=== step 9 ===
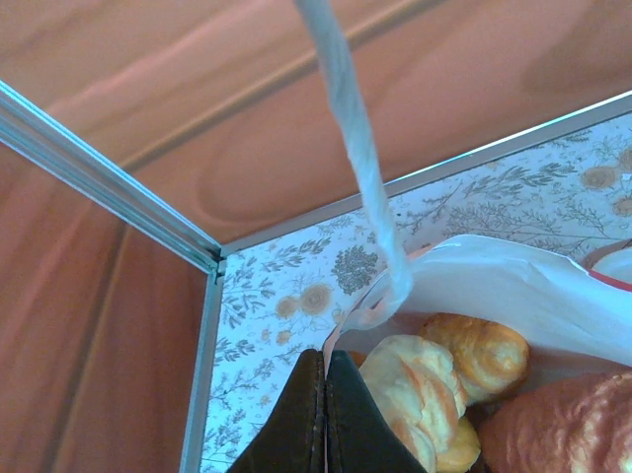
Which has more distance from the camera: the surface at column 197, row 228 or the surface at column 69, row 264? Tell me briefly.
The surface at column 197, row 228, it's more distant.
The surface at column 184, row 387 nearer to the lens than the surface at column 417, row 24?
No.
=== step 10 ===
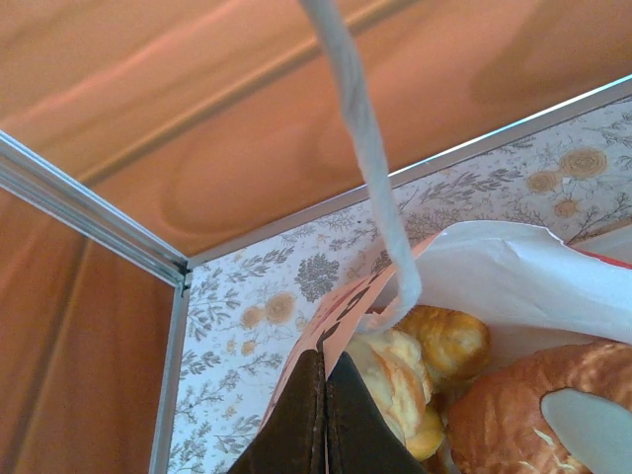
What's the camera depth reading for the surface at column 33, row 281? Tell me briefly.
About 431 millimetres.
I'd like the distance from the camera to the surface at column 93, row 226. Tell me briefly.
Close to 513 millimetres.
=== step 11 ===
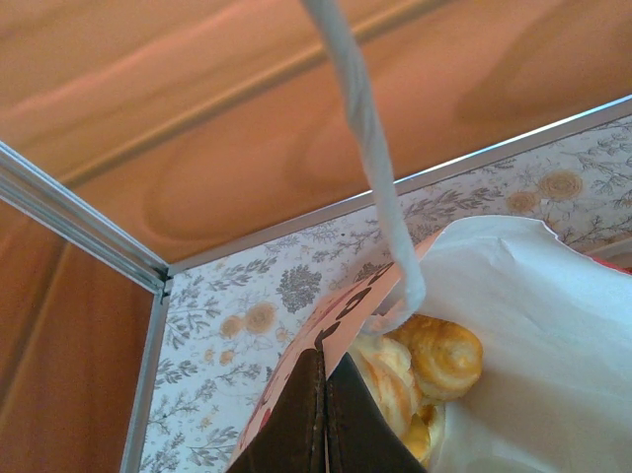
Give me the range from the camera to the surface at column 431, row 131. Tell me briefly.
463 millimetres.
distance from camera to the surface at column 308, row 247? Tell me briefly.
The depth is 490 millimetres.
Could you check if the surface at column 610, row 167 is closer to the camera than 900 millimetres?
Yes.
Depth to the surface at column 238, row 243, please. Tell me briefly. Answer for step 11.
Around 558 millimetres.
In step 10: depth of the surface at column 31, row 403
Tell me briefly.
I'd estimate 387 millimetres.
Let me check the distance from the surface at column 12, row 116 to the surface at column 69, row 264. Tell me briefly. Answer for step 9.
Looks like 167 millimetres.
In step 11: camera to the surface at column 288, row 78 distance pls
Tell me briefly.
I'd say 401 millimetres.
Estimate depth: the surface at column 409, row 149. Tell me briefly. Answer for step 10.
I'd say 490 millimetres.
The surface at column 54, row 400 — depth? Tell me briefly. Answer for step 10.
Close to 408 millimetres.
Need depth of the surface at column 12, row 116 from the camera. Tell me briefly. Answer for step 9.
The depth is 403 millimetres.
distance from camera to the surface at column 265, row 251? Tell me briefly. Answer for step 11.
515 millimetres from the camera.
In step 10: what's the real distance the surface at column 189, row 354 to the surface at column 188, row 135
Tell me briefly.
Best guess: 273 millimetres.
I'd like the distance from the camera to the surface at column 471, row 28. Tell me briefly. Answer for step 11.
I'd say 376 millimetres.
